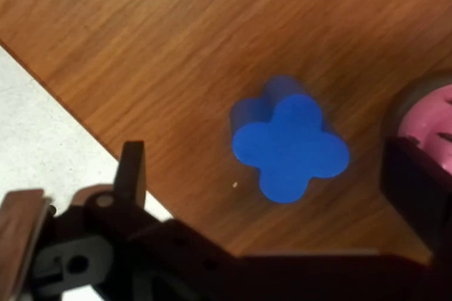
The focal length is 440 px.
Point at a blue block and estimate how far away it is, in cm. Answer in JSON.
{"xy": [285, 142], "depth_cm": 15.9}
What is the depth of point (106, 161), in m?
1.00
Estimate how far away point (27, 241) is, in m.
0.10
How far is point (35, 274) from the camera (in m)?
0.10
